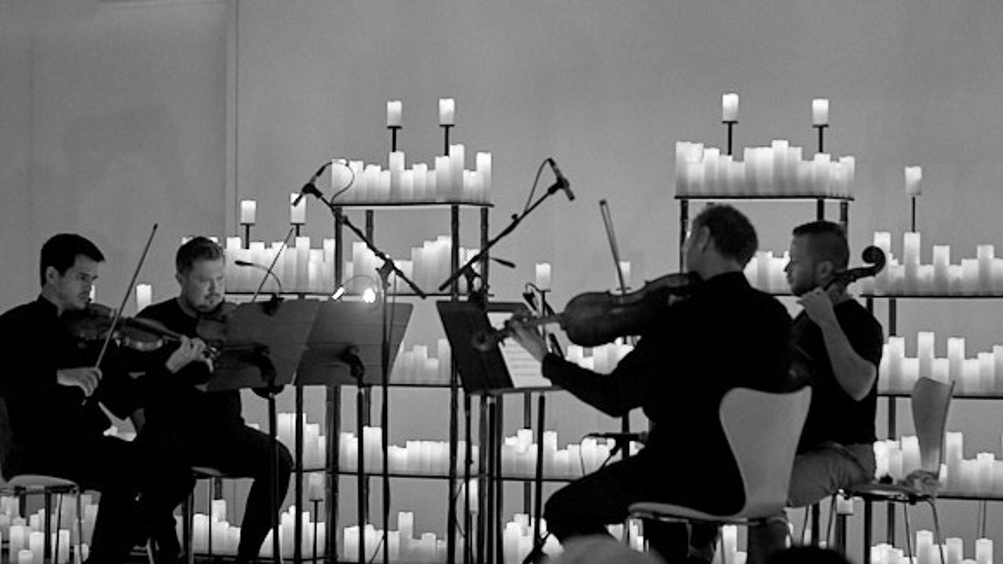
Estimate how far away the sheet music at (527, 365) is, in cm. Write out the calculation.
Edges: (507, 338), (533, 390)
True size: about 19.8 cm
Apparent size = sqrt((533 - 507)^2 + (390 - 338)^2) = 58 px
Focal length: about 3340 px
Distance from the camera = focal length * true size / apparent size = 3340 * 19.8 / 58 = 1140.2 cm
